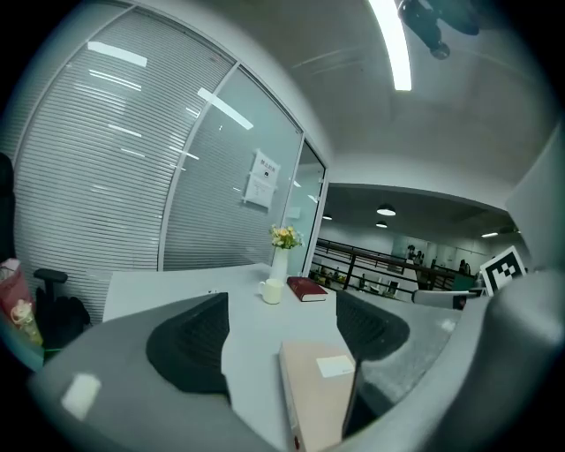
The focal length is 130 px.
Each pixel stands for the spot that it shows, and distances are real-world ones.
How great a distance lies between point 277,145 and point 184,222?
3.522 feet

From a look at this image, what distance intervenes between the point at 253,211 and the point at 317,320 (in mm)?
940

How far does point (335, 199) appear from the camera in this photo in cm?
541.5

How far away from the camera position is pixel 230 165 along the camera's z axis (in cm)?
89.2

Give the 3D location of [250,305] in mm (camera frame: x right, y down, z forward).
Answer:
(-138, 316, 489)

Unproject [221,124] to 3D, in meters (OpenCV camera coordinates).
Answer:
(-0.444, -0.731, 0.746)

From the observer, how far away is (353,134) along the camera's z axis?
207.5 cm

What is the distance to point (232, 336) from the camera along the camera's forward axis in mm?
305

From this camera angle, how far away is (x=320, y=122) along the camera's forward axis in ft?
5.58

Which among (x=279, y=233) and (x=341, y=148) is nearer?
(x=279, y=233)

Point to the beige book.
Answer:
[320,392]

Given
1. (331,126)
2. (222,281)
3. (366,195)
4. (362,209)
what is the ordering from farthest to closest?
(362,209)
(366,195)
(331,126)
(222,281)

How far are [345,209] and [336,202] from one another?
0.59m

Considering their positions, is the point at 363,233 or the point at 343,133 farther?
the point at 363,233

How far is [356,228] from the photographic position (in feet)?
18.27

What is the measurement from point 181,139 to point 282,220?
1144 mm

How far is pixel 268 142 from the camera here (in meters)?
1.10

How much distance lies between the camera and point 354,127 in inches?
81.47
